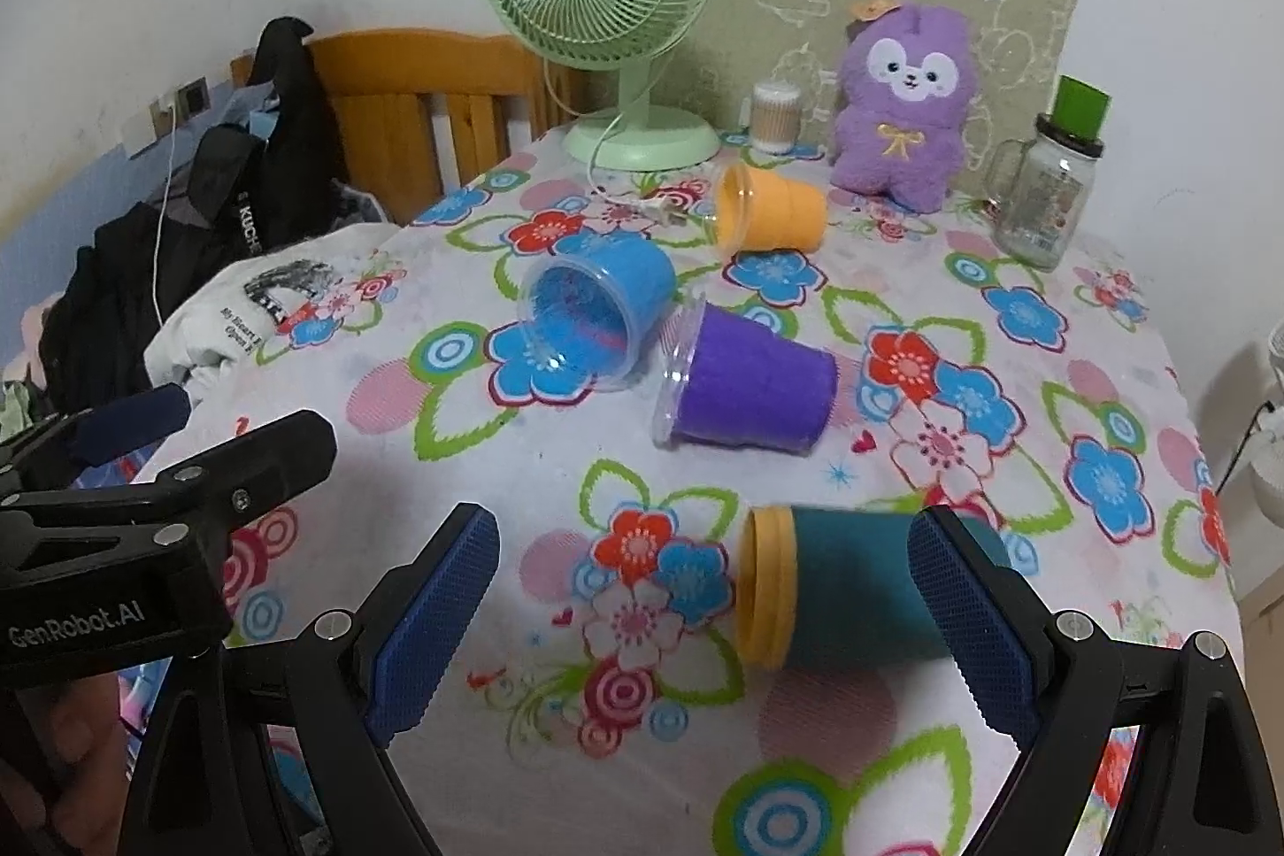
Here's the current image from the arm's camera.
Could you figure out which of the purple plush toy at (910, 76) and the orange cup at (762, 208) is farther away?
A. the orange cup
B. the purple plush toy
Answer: B.
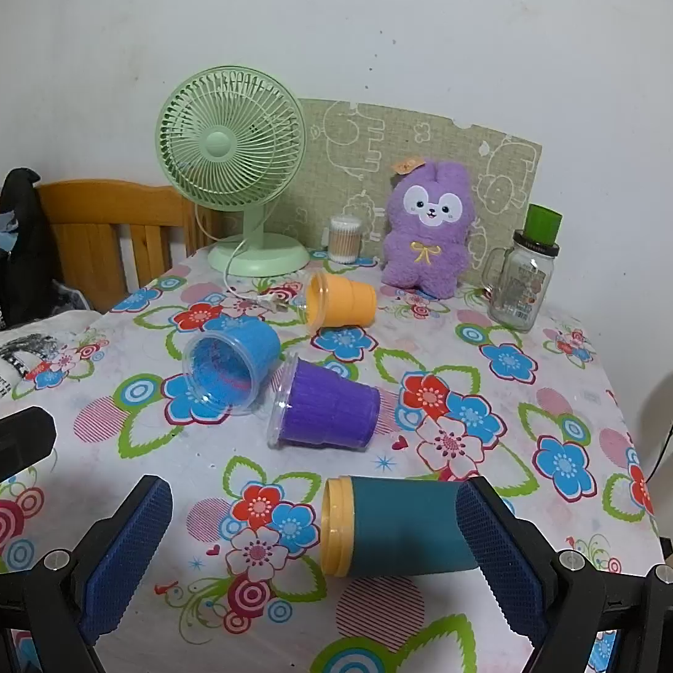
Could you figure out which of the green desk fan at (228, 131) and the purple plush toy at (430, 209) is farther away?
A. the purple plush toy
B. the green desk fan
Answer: A.
